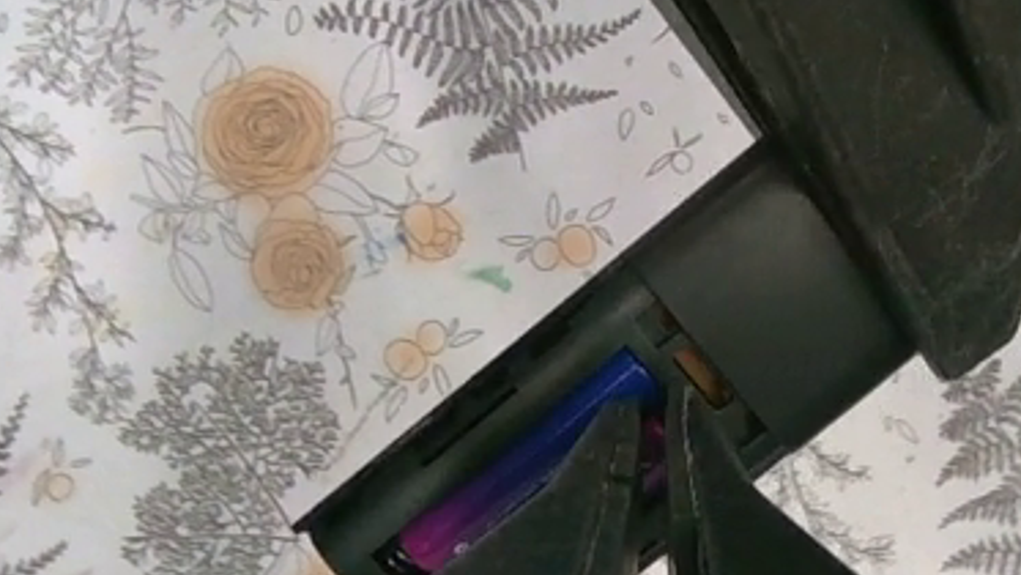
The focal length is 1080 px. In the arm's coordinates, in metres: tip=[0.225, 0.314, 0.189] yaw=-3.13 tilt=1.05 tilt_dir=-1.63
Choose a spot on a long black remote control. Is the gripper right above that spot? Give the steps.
Long black remote control: at (778, 291)
Going straight down, the gripper lands at: (653, 424)
Gap right in the image ≈ 0.016 m
Gap up in the image ≈ 0.018 m
Image right, in the arm's axes = (cos(yaw), sin(yaw)) = (cos(-3.13), sin(-3.13)) = (-1.000, -0.012)
Image up, in the arm's axes = (-sin(yaw), cos(yaw)) = (0.012, -1.000)
Move = gap right × image right + gap up × image up = 0.016 × (-1.000, -0.012) + 0.018 × (0.012, -1.000) = (-0.016, -0.018) m
Goal = tip + move = (0.225, 0.314) + (-0.016, -0.018) = (0.209, 0.296) m
Distance to move = √((-0.016)² + (-0.018)²) = 0.024 m
Lined up (within 0.02 m)? 0.024 ≥ 0.02, so no
